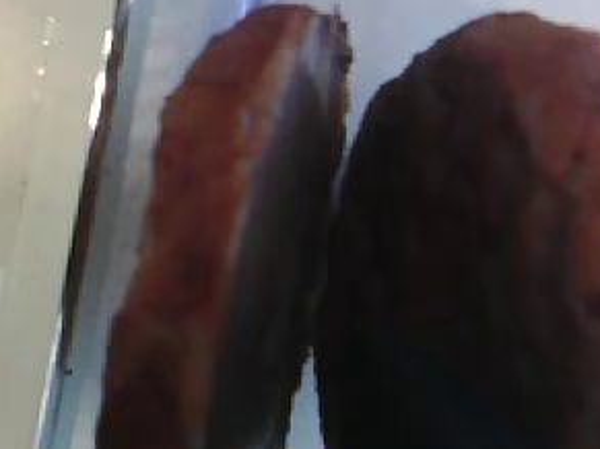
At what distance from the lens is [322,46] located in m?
0.13

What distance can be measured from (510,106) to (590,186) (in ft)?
0.06

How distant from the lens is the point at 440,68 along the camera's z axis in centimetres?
14.6

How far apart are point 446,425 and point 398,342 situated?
20 millimetres

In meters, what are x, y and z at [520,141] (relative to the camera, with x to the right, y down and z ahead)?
(0.026, -0.010, 0.123)

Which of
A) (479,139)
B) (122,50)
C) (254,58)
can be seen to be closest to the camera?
(254,58)

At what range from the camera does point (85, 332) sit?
0.19 metres

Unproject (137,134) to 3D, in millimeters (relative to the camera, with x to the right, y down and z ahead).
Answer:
(-30, -16, 182)

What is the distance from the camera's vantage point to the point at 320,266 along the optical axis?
17.2 centimetres

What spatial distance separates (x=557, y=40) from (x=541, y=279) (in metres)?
0.03

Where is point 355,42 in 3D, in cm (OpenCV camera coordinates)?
(1.0, -3.4, 19.0)

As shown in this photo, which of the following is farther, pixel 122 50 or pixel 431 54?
pixel 122 50

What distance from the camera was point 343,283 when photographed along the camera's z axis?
174mm

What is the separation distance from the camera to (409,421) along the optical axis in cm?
9.8

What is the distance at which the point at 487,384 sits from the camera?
124 millimetres

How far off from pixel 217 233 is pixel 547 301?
36mm

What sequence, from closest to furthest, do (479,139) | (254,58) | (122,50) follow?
1. (254,58)
2. (479,139)
3. (122,50)

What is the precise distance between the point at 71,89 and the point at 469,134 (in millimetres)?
75

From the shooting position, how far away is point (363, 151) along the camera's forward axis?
0.17 meters

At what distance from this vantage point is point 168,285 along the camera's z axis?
4.03 inches

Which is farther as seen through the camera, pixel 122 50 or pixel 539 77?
pixel 122 50

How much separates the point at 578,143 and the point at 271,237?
35mm
